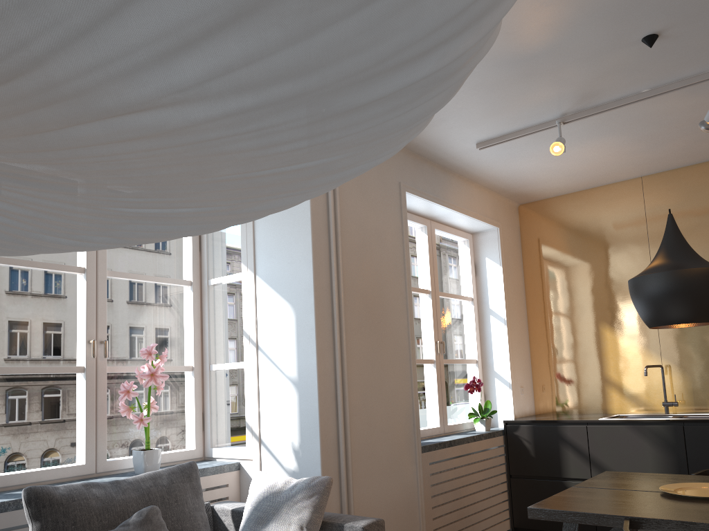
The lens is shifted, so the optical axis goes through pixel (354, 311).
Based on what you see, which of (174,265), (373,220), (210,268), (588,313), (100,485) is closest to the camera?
(100,485)

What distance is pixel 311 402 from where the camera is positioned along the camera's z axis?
3228 millimetres

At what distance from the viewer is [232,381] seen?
182 feet

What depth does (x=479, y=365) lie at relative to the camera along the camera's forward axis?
5167 millimetres

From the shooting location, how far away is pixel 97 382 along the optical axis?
326cm

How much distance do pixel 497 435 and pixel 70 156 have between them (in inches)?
178

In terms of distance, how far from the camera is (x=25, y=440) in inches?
1807

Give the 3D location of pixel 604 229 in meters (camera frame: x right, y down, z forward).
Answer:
(2.09, -0.68, 5.12)

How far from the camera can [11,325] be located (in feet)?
154

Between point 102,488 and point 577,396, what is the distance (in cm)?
391

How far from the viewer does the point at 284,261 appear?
343 centimetres

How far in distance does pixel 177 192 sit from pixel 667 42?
305 cm

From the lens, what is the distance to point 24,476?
2917mm

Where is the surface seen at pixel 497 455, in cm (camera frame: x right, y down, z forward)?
(110, 111, 471)

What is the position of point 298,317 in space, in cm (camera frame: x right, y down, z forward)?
(-31, 3, 333)

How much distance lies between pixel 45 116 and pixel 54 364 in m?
52.6

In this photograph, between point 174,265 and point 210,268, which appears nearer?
point 210,268

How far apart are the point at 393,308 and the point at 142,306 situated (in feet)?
164

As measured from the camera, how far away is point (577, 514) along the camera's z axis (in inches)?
95.3

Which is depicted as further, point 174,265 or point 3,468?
point 174,265

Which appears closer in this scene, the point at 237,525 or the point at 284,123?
the point at 284,123

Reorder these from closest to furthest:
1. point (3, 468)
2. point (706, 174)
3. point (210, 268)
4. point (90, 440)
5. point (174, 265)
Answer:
1. point (90, 440)
2. point (706, 174)
3. point (210, 268)
4. point (3, 468)
5. point (174, 265)

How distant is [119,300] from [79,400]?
20.7 meters
